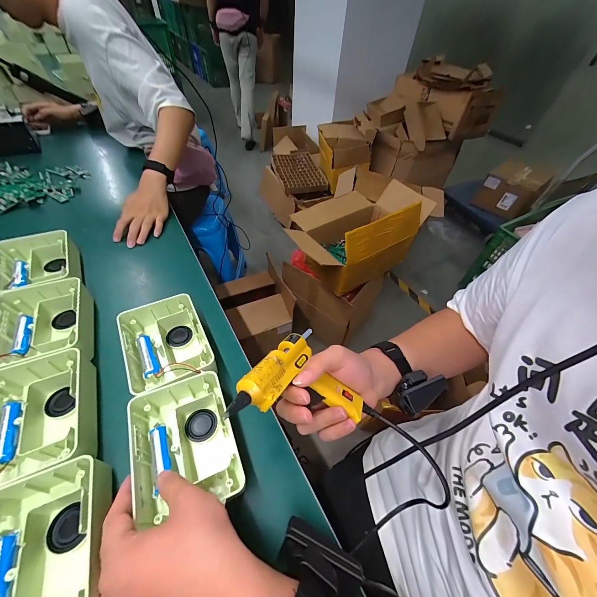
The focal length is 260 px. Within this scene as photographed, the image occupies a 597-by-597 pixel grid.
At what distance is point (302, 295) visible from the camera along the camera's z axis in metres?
1.100

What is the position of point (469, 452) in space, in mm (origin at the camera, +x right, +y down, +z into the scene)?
(209, 188, 314)

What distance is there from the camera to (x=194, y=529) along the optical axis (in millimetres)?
203

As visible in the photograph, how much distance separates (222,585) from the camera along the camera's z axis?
17.6cm

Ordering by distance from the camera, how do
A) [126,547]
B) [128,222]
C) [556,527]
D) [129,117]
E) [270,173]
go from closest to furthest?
1. [126,547]
2. [556,527]
3. [128,222]
4. [129,117]
5. [270,173]

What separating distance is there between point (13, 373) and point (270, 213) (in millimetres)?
1587

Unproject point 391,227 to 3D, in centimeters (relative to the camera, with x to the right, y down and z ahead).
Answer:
(30.6, -23.3, 84.5)

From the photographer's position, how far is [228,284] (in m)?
1.099

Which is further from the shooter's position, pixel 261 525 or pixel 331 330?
pixel 331 330

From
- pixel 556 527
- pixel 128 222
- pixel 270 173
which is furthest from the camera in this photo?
pixel 270 173

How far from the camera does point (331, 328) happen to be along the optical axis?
1.123m

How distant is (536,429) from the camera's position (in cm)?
24.2

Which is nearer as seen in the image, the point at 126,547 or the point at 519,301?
the point at 126,547

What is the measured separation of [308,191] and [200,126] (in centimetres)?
76.0

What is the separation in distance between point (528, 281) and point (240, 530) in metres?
0.389

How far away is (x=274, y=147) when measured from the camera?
2.215m

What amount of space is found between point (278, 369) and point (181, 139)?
807 mm

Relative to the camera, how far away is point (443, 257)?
170.2cm

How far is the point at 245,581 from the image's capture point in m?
0.178

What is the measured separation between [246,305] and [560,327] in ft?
2.934

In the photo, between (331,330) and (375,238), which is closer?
(375,238)

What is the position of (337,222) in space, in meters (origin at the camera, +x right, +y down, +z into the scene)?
(0.154, -0.294, 1.003)

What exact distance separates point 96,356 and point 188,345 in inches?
5.14
